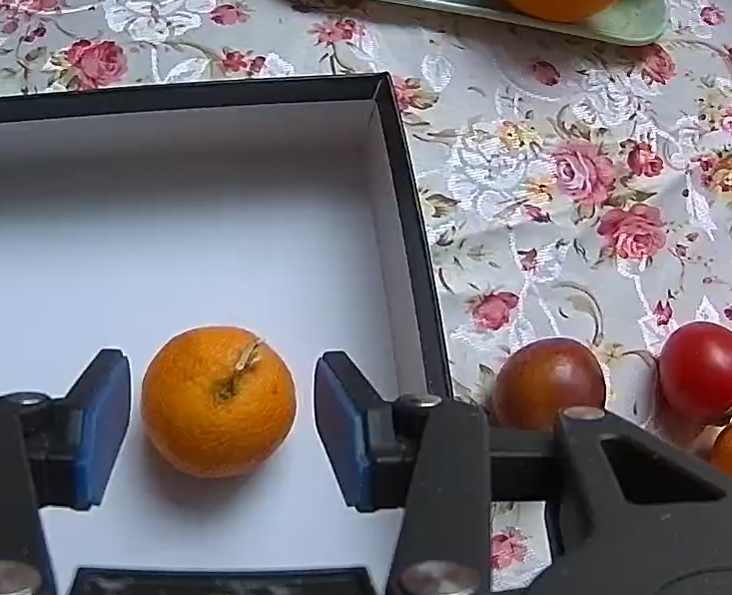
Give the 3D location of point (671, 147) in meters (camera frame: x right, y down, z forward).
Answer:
(0.126, -0.056, 0.281)

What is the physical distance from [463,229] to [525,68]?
0.078 m

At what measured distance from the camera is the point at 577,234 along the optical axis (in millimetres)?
260

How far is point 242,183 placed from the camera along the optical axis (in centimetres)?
23.8

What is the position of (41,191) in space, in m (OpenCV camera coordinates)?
(-0.105, -0.033, 0.224)

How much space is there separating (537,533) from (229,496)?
0.311 feet

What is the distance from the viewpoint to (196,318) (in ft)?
0.731

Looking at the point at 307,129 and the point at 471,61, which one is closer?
the point at 307,129

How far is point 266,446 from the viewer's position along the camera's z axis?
19.3 centimetres

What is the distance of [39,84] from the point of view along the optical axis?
245 millimetres

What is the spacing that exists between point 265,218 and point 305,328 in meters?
0.039

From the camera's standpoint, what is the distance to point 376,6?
282 millimetres

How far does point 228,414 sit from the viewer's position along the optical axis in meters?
0.185

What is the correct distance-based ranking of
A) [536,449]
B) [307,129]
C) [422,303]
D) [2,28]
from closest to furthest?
[536,449]
[422,303]
[307,129]
[2,28]

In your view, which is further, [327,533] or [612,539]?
[327,533]

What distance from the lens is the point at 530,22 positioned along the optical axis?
28.0 centimetres

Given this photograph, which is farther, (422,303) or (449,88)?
(449,88)

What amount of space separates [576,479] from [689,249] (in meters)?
0.214

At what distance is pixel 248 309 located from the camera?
22.7 centimetres

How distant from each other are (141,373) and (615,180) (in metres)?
0.183

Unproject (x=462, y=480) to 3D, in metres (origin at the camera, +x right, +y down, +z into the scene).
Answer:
(0.011, 0.020, 0.080)

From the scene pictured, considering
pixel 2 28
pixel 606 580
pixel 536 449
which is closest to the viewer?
pixel 606 580

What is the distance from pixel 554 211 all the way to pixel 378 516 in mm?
122
